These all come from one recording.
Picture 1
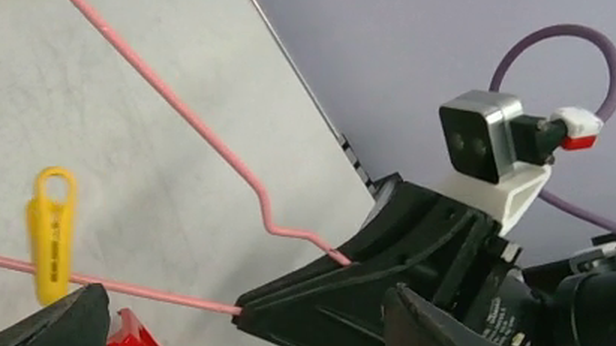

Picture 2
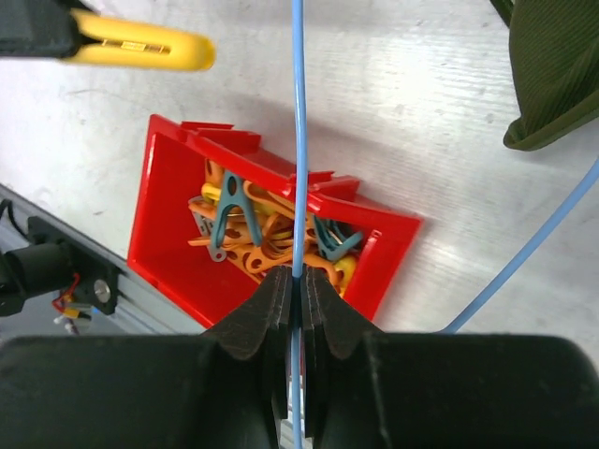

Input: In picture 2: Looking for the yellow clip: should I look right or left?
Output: left
